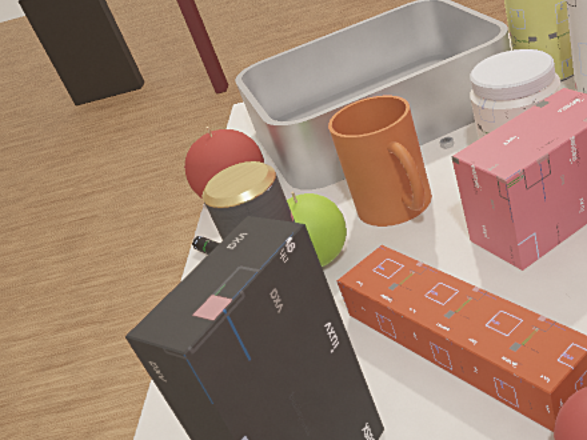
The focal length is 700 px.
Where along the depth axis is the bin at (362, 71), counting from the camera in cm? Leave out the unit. 88.9
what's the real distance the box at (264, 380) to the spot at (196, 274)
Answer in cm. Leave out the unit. 6.2
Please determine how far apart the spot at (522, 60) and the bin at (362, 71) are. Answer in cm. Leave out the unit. 32.0
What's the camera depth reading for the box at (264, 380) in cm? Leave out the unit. 34.5
